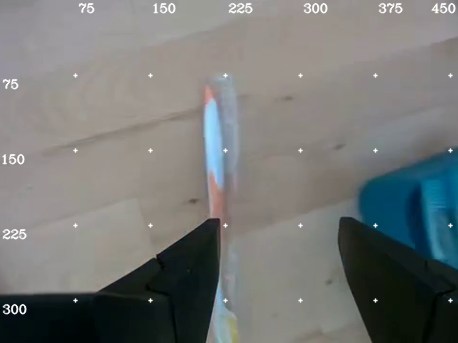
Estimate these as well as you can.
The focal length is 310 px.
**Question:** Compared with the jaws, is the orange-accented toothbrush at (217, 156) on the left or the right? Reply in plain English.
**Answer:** From what I can see, left.

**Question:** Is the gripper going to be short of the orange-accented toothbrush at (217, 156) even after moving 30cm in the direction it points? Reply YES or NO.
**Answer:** NO.

